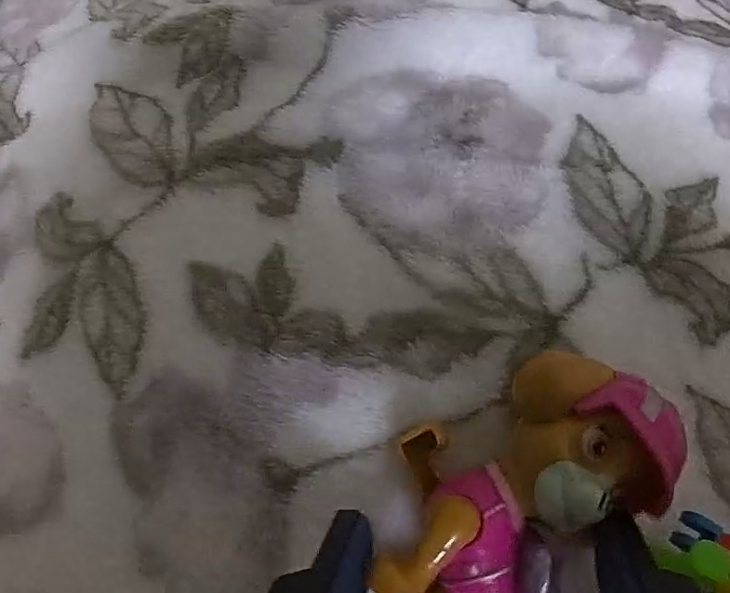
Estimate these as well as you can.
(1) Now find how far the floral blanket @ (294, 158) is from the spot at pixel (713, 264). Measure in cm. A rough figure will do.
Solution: about 13 centimeters
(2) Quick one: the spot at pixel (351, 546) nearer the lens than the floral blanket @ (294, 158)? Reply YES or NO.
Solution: YES
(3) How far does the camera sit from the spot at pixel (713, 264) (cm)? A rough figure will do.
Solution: about 15 centimeters
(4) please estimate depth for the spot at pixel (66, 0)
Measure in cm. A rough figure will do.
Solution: about 20 centimeters
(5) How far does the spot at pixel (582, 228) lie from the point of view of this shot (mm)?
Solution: about 153 millimeters
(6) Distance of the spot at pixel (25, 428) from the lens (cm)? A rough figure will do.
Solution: about 14 centimeters
